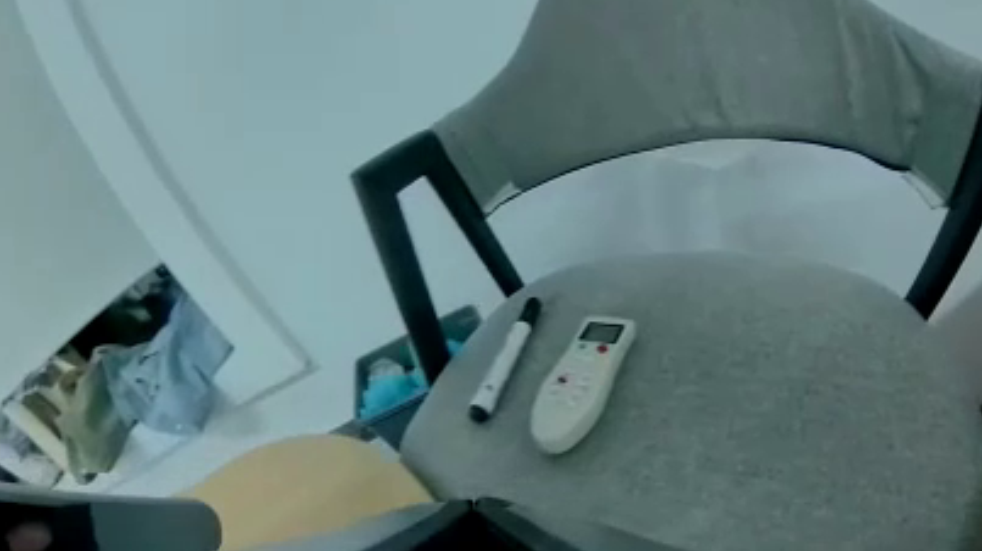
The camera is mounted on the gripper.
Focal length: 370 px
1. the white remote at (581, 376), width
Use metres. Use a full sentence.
The real width of the white remote at (581, 376) is roughly 0.044 metres.
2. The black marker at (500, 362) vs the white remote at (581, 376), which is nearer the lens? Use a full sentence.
In the depth comparison of the black marker at (500, 362) and the white remote at (581, 376), the closer one is the white remote.
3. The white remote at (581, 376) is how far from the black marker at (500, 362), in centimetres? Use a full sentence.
In the real scene, the black marker at (500, 362) and the white remote at (581, 376) are separated by 7.6 centimetres, point to point.
